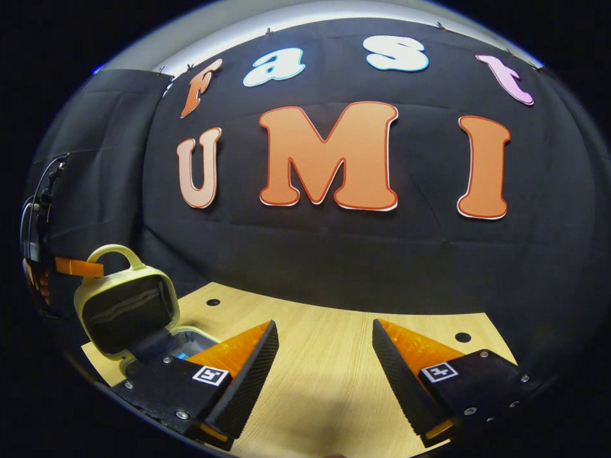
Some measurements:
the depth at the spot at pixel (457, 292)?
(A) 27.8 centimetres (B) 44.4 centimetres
(B)
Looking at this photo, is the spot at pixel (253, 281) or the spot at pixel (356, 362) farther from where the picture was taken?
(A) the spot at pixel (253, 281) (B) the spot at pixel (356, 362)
(A)
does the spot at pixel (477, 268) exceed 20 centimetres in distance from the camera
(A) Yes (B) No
(A)
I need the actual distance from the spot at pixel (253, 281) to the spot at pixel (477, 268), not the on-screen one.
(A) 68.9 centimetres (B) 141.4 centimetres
(A)
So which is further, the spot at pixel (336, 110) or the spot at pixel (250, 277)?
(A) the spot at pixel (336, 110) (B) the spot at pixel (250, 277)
(B)
